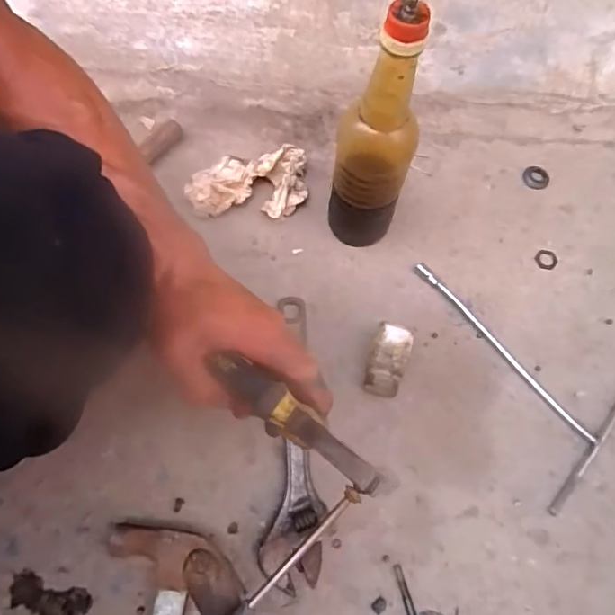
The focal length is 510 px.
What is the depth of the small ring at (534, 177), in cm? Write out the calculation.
Opposite edges: (521, 177), (549, 177)
Actual size ≈ 3.6 cm
Size in pixels = 549 - 521 = 28 px
Distance from the camera = focal length * actual size / size in pixels = 510 * 3.6 / 28 = 65.6 cm
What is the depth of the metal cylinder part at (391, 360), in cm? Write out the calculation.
Opposite edges: (398, 325), (376, 395)
Actual size ≈ 7.8 cm
Size in pixels = sqrt((398 - 376)^2 + (395 - 325)^2) = 73 px
Distance from the camera = focal length * actual size / size in pixels = 510 * 7.8 / 73 = 54.5 cm
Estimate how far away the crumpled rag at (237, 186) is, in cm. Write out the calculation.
Opposite edges: (184, 194), (305, 169)
Actual size ≈ 15.0 cm
Size in pixels = sqrt((305 - 184)^2 + (194 - 169)^2) = 124 px
Distance from the camera = focal length * actual size / size in pixels = 510 * 15.0 / 124 = 61.7 cm
